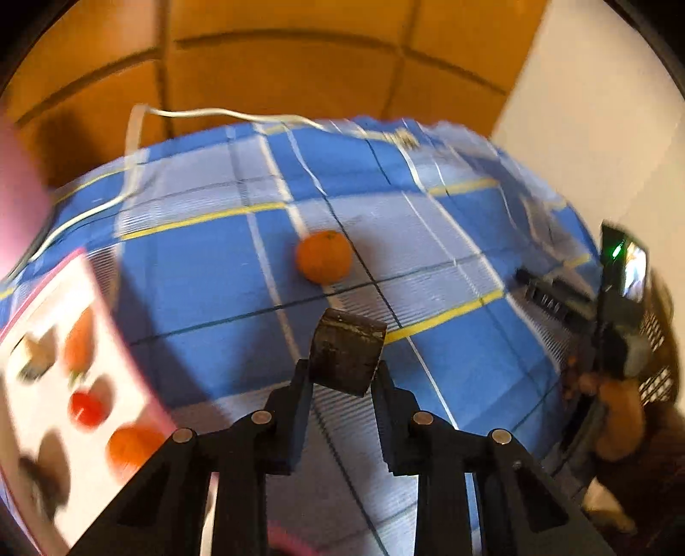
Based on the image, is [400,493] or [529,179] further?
[529,179]

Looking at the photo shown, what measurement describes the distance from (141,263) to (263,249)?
109 millimetres

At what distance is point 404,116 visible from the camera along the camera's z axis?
1.426 ft

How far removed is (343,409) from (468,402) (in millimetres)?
91

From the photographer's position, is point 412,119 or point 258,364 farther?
point 412,119

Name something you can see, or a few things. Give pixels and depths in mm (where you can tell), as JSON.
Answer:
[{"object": "checked blue cloth", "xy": [206, 274], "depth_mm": 182}, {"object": "loose orange", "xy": [324, 257], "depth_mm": 178}, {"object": "pink-rimmed tray", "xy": [107, 360]}, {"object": "dark block", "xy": [346, 357], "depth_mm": 108}]

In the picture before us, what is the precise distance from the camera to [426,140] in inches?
16.08

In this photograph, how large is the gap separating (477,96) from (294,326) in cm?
66.8

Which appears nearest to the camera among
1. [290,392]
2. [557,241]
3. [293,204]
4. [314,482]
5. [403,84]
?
[290,392]

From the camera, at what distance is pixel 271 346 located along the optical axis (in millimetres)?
163

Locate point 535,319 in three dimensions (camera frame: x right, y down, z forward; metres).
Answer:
(0.206, 0.023, 0.221)

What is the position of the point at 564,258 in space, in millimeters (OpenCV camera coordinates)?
(365, -65, 309)

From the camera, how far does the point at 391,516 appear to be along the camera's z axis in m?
0.11

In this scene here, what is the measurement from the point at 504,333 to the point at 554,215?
0.42 m

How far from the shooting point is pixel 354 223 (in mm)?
240

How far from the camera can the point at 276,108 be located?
0.34m

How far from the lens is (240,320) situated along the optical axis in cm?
16.9

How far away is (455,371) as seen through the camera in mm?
175
